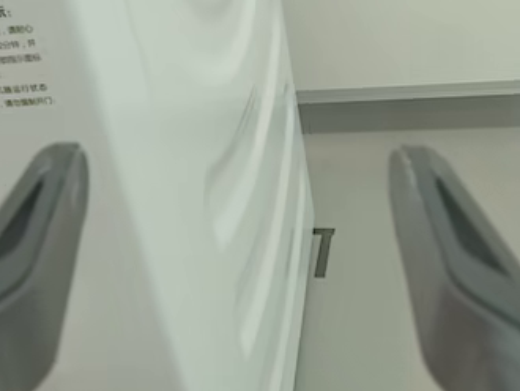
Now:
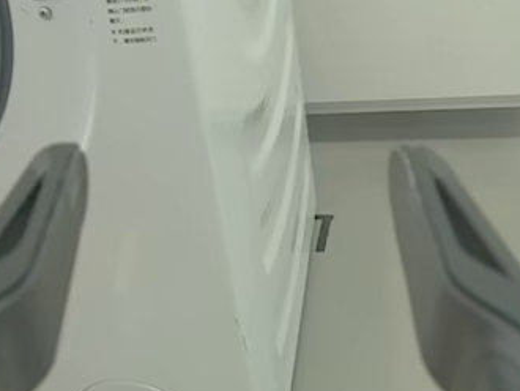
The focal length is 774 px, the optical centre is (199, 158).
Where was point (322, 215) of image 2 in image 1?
[320, 229]
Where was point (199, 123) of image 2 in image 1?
[125, 214]
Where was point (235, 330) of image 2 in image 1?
out of view
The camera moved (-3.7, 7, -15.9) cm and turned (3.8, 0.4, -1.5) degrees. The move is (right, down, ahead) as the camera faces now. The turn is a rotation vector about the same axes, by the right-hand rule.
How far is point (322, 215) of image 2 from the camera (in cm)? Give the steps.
Same point in image 1: (320, 229)
Lens distortion: small
Corrected for the turn = (320, 229) rotated by (-3.8, -0.4, 1.5) degrees = (313, 284)
Shift in y = 284 - 215 = 69 px
Pixels from centre = 284 - 158 = 126 px
Depth = (focal length · move down - pixels from centre · move ahead) / shift = (774 · 7 - 126 · (-15.9)) / 69 = (5418 - (-2003.4)) / 69 = 7421.4 / 69 = 107.6 cm
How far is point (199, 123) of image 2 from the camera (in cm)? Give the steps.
Same point in image 1: (125, 214)
Lens distortion: small
Corrected for the turn = (125, 214) rotated by (-3.8, -0.4, 1.5) degrees = (117, 264)
Shift in y = 264 - 123 = 141 px
Pixels from centre = 264 - 158 = 106 px
Depth = (focal length · move down - pixels from centre · move ahead) / shift = (774 · 7 - 106 · (-15.9)) / 141 = (5418 - (-1685.4)) / 141 = 7103.4 / 141 = 50.4 cm
